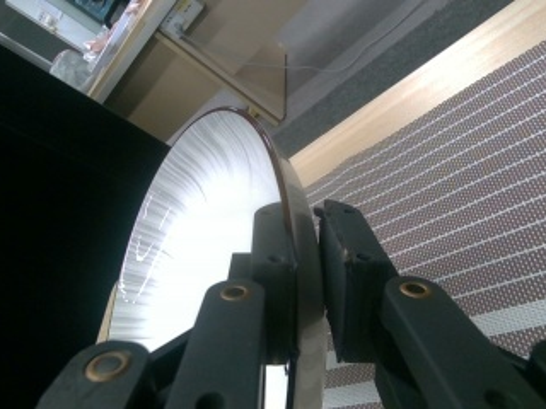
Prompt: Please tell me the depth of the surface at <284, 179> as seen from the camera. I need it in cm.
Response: 10.3 centimetres

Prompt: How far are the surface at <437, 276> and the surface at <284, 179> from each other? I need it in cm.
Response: 15.5 centimetres

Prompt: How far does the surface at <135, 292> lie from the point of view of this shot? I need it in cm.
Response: 22.8 centimetres

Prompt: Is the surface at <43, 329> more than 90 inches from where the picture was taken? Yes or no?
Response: no

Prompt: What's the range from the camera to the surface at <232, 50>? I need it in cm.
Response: 152.4 centimetres

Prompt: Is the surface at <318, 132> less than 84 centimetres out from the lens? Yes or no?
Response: no

